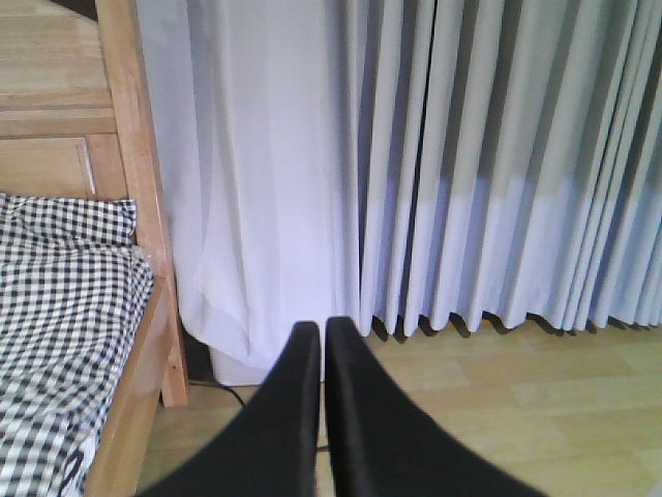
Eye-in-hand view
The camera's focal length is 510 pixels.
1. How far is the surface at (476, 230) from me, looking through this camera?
152.0 cm
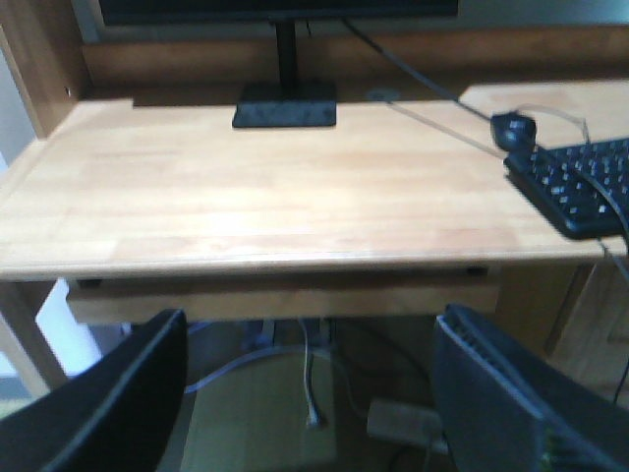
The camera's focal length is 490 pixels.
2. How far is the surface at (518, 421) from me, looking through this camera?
7.6 cm
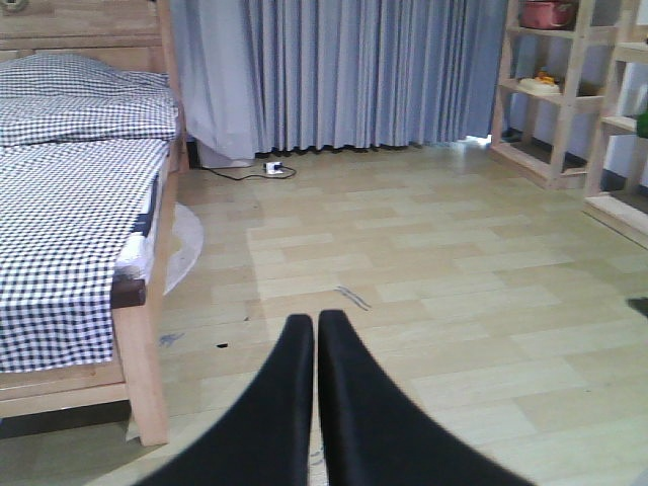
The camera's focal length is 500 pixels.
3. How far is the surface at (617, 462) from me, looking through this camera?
119.9 cm
